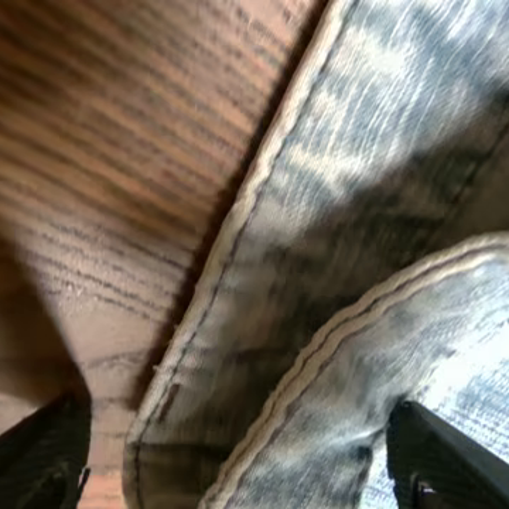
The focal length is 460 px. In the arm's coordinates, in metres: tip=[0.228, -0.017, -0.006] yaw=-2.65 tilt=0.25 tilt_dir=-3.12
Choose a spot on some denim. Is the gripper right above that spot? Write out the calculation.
Denim: at (481, 122)
Where the gripper would land: (238, 418)
Offset right in the image ≈ 0.042 m
Offset up in the image ≈ 0.058 m
Image right, in the arm's axes = (cos(yaw), sin(yaw)) = (cos(-2.65), sin(-2.65)) = (-0.882, -0.472)
Image up, in the arm's axes = (-sin(yaw), cos(yaw)) = (0.472, -0.882)
Move = offset right × image right + offset up × image up = 0.042 × (-0.882, -0.472) + 0.058 × (0.472, -0.882) = (-0.010, -0.071) m
Goal = tip + move = (0.228, -0.017) + (-0.010, -0.071) = (0.218, -0.088) m
Distance to move = √((-0.010)² + (-0.071)²) = 0.072 m
Lined up (within 0.02 m)? 0.072 ≥ 0.02, so no
